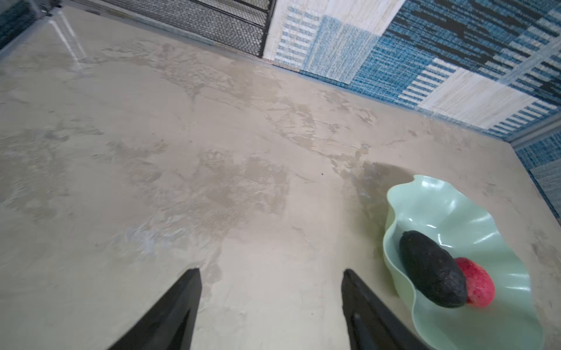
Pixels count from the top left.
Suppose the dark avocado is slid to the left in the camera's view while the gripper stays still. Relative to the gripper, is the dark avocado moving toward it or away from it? toward it
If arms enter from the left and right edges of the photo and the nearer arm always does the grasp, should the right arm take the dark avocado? yes
